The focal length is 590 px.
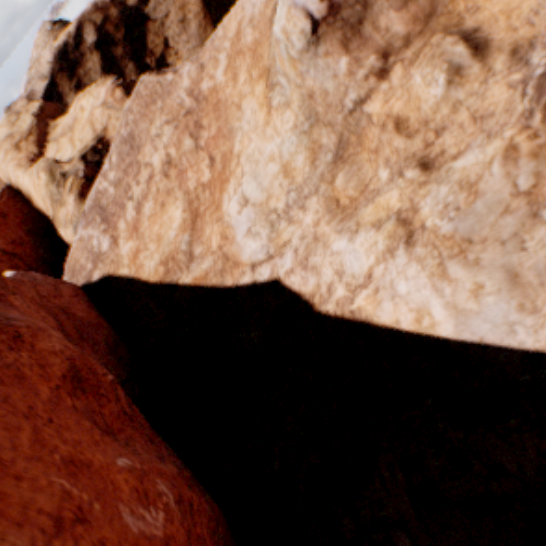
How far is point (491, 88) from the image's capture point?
14.3 m

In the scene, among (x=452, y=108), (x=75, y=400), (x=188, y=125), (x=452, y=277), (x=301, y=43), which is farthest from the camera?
(x=188, y=125)

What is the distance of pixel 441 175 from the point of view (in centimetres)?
1439

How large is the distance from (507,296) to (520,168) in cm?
276

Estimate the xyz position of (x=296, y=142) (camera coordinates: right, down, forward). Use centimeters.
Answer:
(66, -367, 1845)

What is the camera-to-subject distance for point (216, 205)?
21.1 metres

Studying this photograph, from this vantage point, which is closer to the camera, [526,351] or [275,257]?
[526,351]

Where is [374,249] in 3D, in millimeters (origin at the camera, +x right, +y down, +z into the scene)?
(2456, -450, 14854)

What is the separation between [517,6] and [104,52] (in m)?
38.6

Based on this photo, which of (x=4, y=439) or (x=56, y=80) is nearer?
(x=4, y=439)

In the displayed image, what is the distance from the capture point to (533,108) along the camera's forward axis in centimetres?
1314

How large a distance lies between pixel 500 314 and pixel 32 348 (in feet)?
29.9

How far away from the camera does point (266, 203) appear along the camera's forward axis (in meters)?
19.3

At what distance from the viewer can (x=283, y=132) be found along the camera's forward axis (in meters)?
19.1

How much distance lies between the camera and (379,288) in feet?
46.1

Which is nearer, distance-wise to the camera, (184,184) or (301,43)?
(301,43)

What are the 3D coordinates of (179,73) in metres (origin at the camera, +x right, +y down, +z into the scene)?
(-3.50, -7.12, 23.58)

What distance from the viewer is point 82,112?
37.3 m

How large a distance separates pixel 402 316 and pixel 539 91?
207 inches

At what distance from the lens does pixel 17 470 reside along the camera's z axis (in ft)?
22.6

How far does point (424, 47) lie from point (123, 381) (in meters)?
13.3

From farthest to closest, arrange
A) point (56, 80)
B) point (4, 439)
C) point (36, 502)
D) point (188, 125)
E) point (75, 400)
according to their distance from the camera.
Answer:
1. point (56, 80)
2. point (188, 125)
3. point (75, 400)
4. point (4, 439)
5. point (36, 502)

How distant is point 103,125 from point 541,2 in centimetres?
2680
